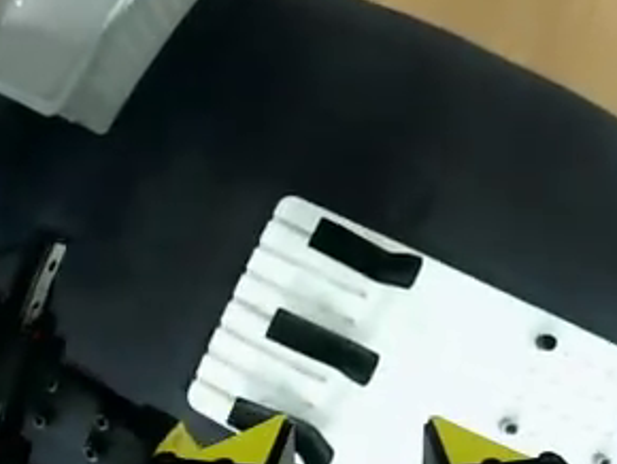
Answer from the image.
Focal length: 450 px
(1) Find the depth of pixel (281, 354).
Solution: 28.1 cm
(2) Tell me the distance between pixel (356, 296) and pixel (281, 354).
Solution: 6.0 cm
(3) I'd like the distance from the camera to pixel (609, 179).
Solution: 28.4 cm
